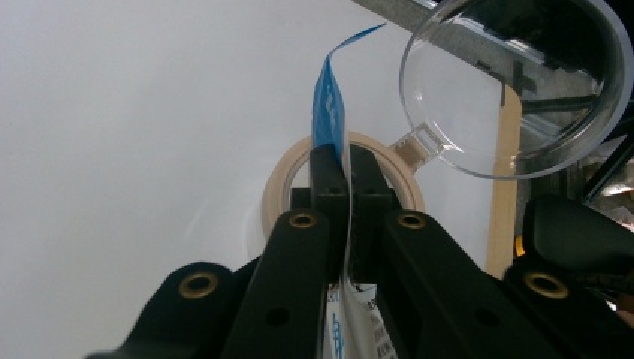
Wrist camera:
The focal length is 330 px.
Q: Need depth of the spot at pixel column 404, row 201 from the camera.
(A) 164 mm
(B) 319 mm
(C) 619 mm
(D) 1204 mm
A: A
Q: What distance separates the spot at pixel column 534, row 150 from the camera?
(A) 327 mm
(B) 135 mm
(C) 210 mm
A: B
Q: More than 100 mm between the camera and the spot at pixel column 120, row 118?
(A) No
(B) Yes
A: B
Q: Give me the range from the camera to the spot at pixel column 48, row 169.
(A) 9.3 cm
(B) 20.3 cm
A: B
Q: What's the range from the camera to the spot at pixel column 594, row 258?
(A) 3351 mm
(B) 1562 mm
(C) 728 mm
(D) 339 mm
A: D
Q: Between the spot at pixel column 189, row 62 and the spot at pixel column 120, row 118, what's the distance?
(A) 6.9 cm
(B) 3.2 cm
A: A
